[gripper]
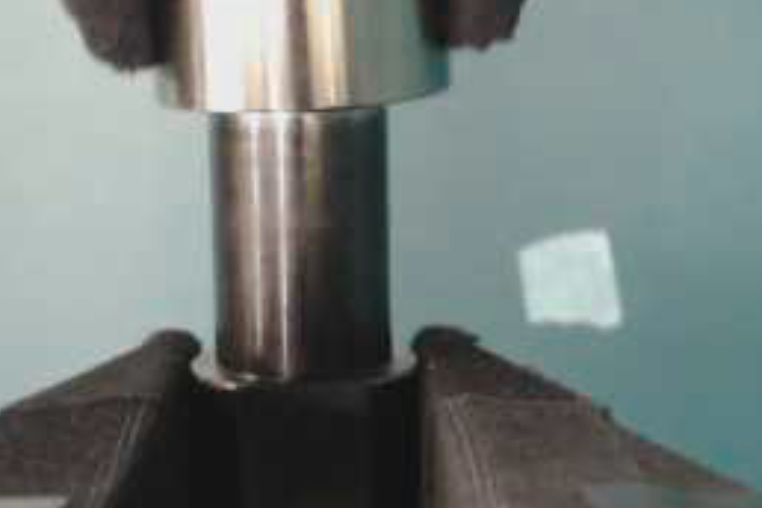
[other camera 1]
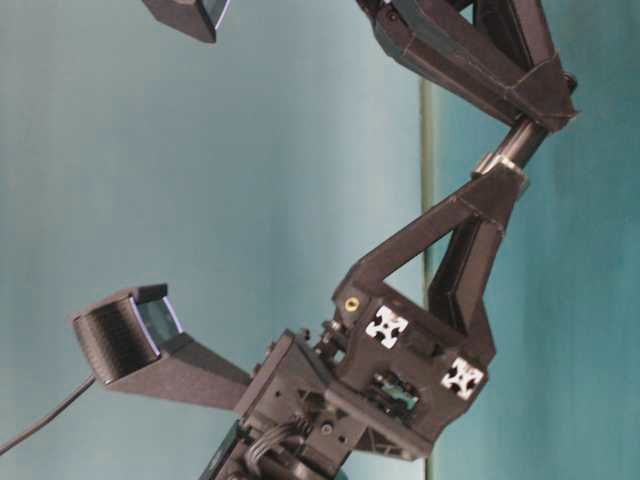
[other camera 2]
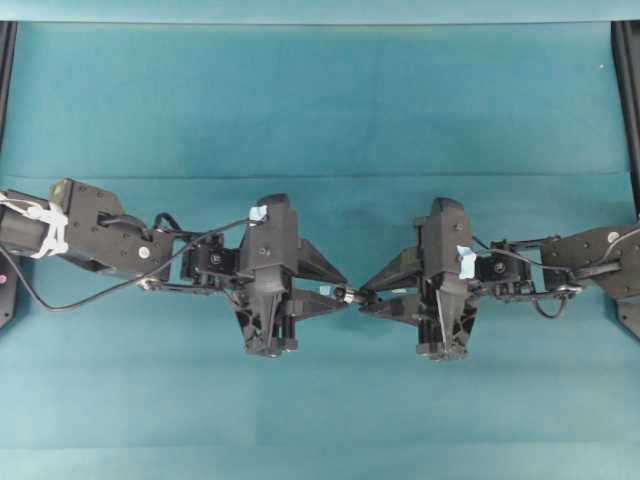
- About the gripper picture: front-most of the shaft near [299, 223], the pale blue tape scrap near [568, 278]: The shaft.
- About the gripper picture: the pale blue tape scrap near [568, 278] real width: 12 mm.
